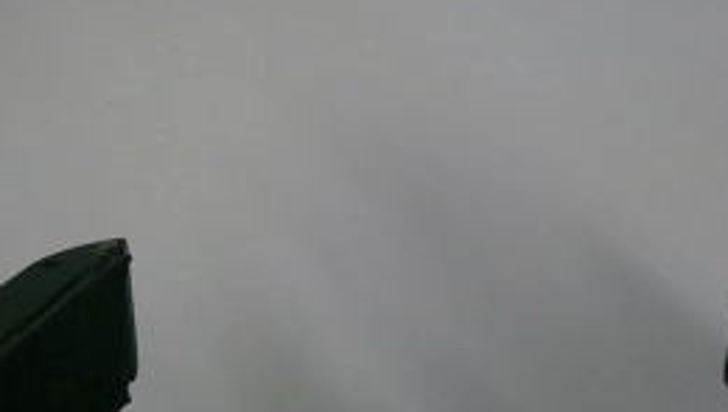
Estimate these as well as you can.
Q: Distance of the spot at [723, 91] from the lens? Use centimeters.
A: About 18.5 cm
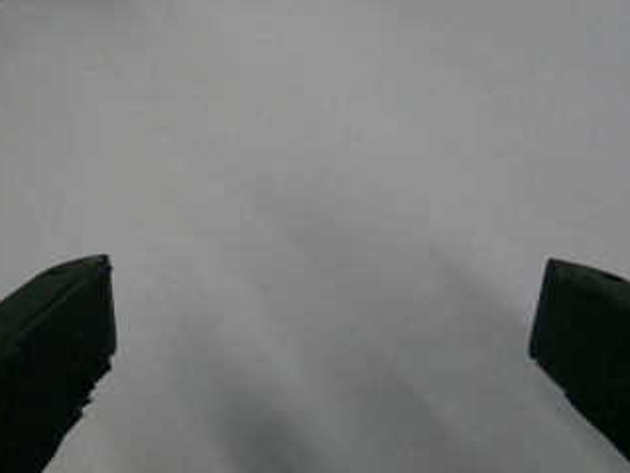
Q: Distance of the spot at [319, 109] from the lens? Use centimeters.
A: About 19.8 cm
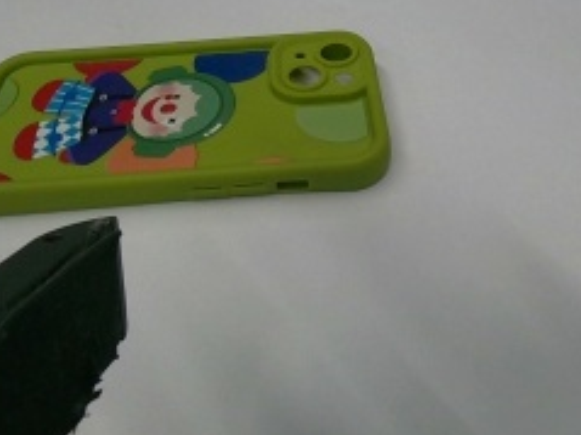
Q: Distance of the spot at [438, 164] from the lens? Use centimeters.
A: About 18.5 cm
